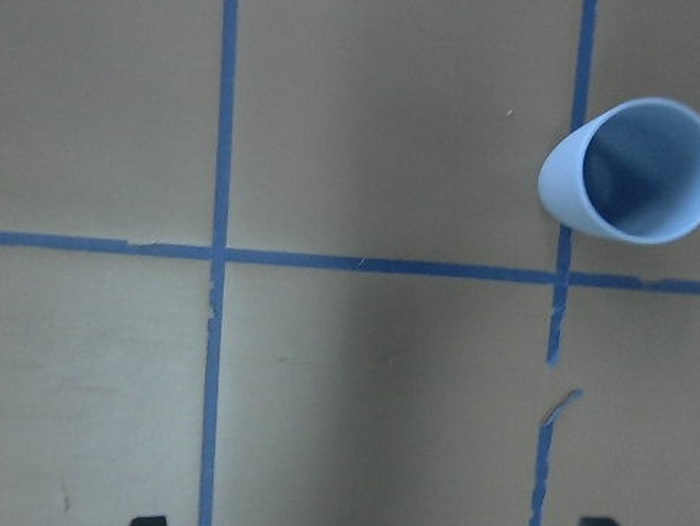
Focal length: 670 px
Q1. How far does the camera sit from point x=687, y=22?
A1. Estimated at 0.471m.

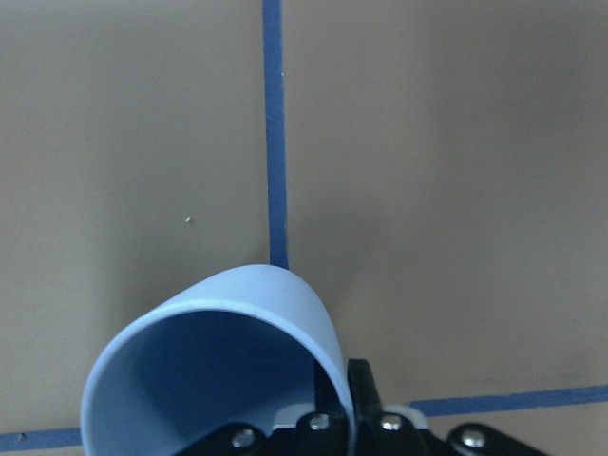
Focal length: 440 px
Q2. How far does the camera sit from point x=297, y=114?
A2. Estimated at 0.237m.

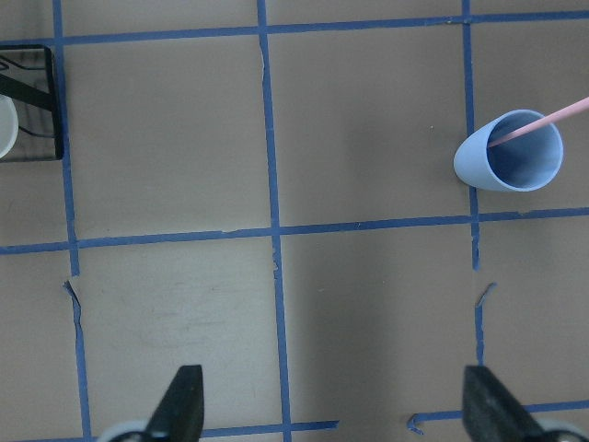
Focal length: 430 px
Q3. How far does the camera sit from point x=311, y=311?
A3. Estimated at 0.514m.

